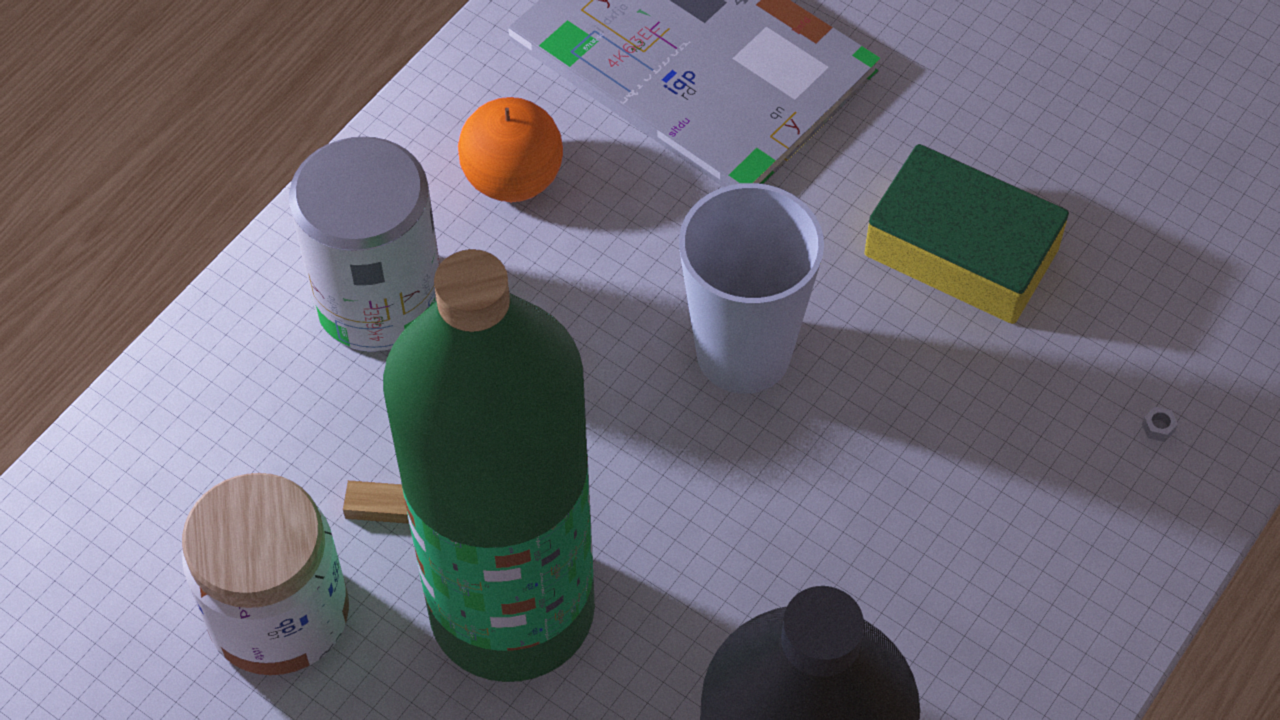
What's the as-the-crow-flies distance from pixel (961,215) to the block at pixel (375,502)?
36.5 cm
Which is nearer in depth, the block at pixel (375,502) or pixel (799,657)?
pixel (799,657)
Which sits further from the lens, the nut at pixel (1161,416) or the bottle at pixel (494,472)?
the nut
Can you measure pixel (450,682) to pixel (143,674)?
15.9 cm
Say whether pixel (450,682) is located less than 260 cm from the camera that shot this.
yes
